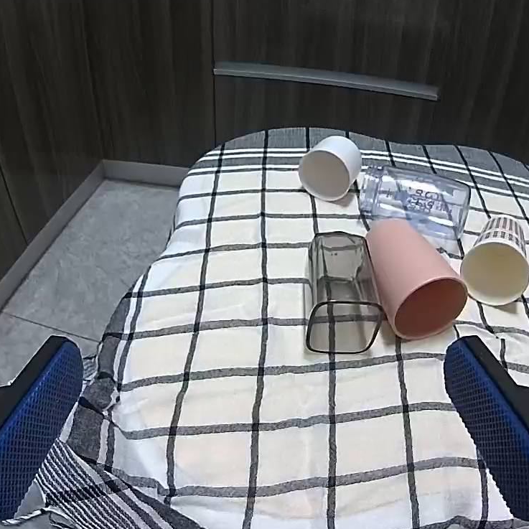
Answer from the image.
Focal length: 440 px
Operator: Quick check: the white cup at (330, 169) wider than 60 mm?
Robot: yes
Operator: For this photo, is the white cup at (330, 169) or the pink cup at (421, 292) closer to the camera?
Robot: the pink cup
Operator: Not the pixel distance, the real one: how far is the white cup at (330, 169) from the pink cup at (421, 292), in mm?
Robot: 206 mm
